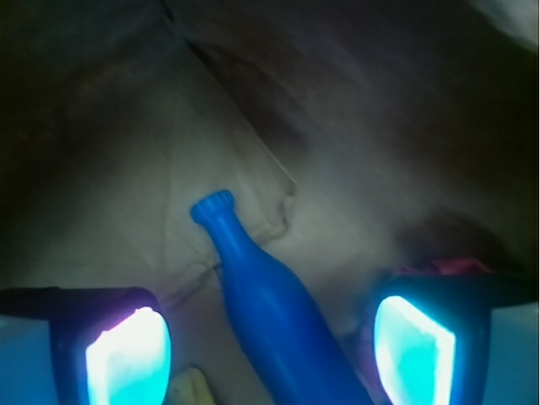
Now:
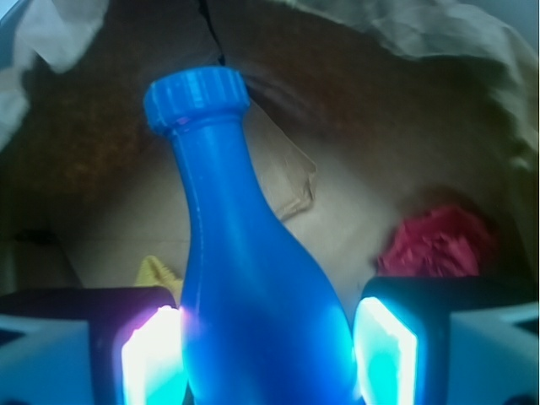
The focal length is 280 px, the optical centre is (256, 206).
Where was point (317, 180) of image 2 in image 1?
[297, 201]
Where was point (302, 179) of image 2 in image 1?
[275, 197]
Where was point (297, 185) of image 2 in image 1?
[269, 205]
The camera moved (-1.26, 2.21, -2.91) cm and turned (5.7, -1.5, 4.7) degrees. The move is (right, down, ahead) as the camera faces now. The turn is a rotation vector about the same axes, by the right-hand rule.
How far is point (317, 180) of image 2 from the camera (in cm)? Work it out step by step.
Match in image 1: (297, 201)
Lens distortion: small
Without the rotation = (297, 201) rotated by (-5.7, 1.5, -4.7) degrees = (305, 225)
Shift in y = 225 - 180 = 45 px
Pixels from centre = 225 - 206 = 19 px
Depth = (focal length * move down - pixels from centre * move ahead) / shift = (280 * 2.21 - 19 * (-2.91)) / 45 = (618.8 - (-55.29)) / 45 = 674.09 / 45 = 15.0 cm
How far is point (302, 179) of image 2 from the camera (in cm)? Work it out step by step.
Match in image 1: (275, 197)
Lens distortion: small
Without the rotation = (275, 197) rotated by (-5.7, 1.5, -4.7) degrees = (283, 223)
Shift in y = 223 - 179 = 44 px
Pixels from centre = 223 - 206 = 17 px
Depth = (focal length * move down - pixels from centre * move ahead) / shift = (280 * 2.21 - 17 * (-2.91)) / 44 = (618.8 - (-49.47)) / 44 = 668.27 / 44 = 15.2 cm
